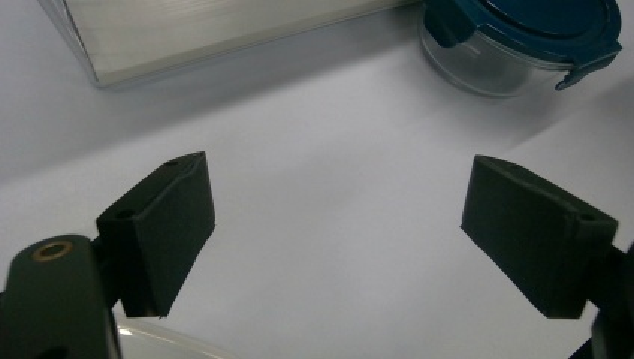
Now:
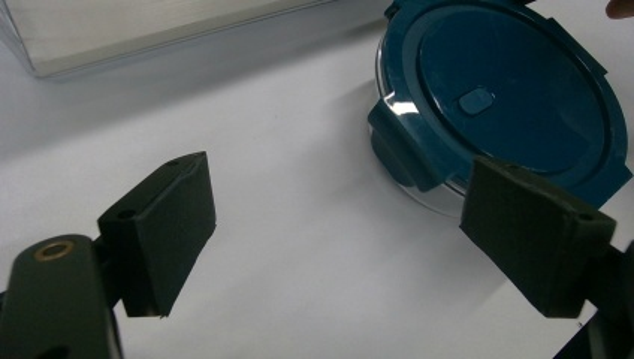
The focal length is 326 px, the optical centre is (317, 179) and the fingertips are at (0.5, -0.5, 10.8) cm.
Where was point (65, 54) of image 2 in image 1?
[123, 67]
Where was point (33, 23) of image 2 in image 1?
[98, 40]
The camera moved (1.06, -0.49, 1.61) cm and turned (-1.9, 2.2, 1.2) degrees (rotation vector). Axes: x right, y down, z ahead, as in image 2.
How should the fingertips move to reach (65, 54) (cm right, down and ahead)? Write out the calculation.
Match in image 1: (123, 67)
Lens distortion: small
Without the rotation = (123, 67) rotated by (1.9, -2.2, -1.2) degrees = (101, 56)
Shift in x = 101 - 65 = 36 px
Pixels from centre = 101 - 317 = -216 px
Depth = (focal length × move right - pixels from centre × move ahead) / shift = (326 × 1.06 - (-216) × 1.61) / 36 = (345.56 - (-347.76)) / 36 = 693.32 / 36 = 19.3 cm
Right of the camera ≈ -15.1 cm
Down from the camera ≈ -7.5 cm
Offset = (right, down, depth) - fingertips = (-15.1, -7.5, 19.3) - (0.5, -0.5, 10.8) = (-15.6, -7.0, 8.5) cm
Would closing now pinch that exact spot? no
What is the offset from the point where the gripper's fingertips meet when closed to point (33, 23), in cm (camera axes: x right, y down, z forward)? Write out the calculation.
Match in image 1: (98, 40)
Lens distortion: small
Without the rotation = (98, 40) rotated by (1.9, -2.2, -1.2) degrees = (73, 28)
Shift in x = 73 - 33 = 40 px
Pixels from centre = 73 - 317 = -244 px
Depth = (focal length × move right - pixels from centre × move ahead) / shift = (326 × 1.06 - (-244) × 1.61) / 40 = (345.56 - (-392.84)) / 40 = 738.4 / 40 = 18.5 cm
Right of the camera ≈ -16.2 cm
Down from the camera ≈ -9.0 cm
Offset = (right, down, depth) - fingertips = (-16.2, -9.0, 18.5) - (0.5, -0.5, 10.8) = (-16.7, -8.5, 7.7) cm
Would closing now pinch that exact spot? no
